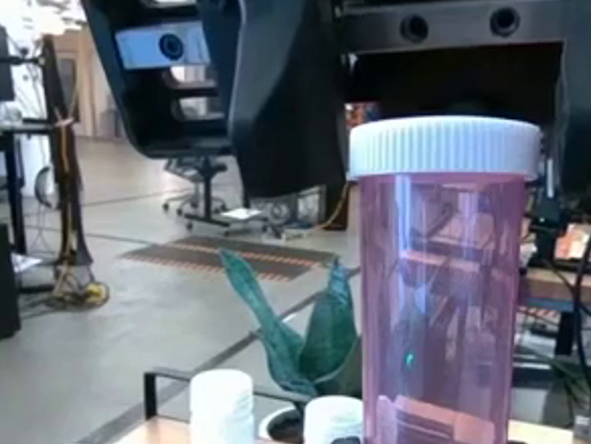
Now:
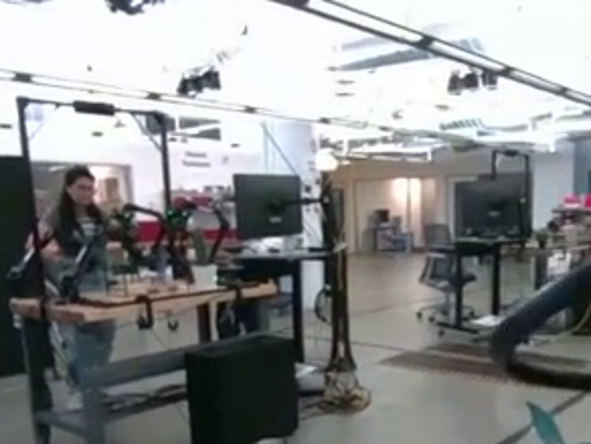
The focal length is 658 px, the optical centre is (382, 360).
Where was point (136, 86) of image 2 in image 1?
out of view
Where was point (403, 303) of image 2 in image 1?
[149, 194]
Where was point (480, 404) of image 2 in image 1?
[230, 299]
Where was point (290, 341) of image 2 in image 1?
[3, 228]
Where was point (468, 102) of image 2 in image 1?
out of view
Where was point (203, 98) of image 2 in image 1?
out of view
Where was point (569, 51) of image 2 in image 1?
out of view
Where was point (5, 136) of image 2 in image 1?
out of view
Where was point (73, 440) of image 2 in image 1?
out of view
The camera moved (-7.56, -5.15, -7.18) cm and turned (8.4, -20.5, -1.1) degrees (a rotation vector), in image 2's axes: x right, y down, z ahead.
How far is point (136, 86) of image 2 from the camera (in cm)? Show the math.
In image 1: out of view, so can't triangulate
Depth ≈ 475.0 cm
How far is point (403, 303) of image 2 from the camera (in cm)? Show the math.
In image 1: (149, 194)
Lens distortion: small
With the camera's turn undone = (149, 194) rotated by (-8.4, 20.5, 1.1) degrees = (398, 299)
Shift in x = 398 - 403 = -5 px, too small to triangulate
Depth ≈ 628.5 cm
